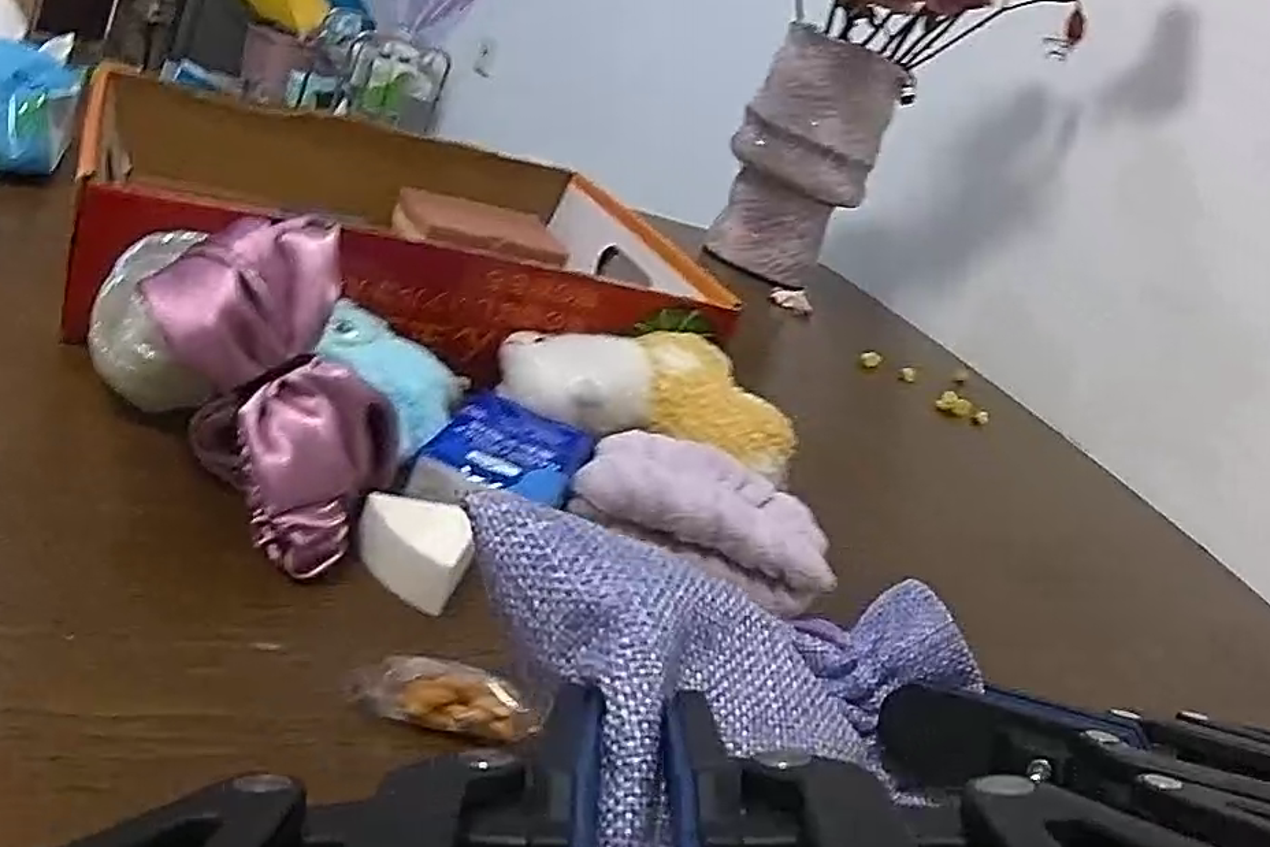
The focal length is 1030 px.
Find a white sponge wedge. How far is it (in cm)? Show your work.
Location: (423, 546)
Opposite edges: (397, 597), (430, 499)
Size in the image = √((430 − 397)² + (597 − 499)²) = 103 px
Actual size ≈ 3.5 cm
Depth = focal length × actual size ÷ size in the image = 1030 × 3.5 ÷ 103 = 35.0 cm
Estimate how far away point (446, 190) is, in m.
0.65
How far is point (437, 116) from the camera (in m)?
2.28
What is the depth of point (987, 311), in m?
1.00
